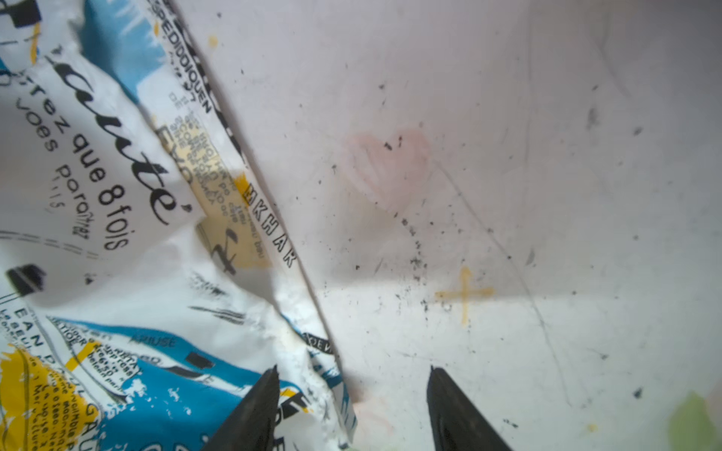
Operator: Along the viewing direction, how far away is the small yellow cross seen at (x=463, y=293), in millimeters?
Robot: It's 119mm away.
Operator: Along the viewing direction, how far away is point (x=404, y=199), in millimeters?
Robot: It's 111mm away.
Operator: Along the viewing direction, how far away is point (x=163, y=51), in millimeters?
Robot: It's 106mm away.
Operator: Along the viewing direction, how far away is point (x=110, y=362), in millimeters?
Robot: It's 135mm away.
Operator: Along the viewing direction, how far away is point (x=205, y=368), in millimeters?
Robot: It's 131mm away.
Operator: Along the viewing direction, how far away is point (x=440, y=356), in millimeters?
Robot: It's 128mm away.
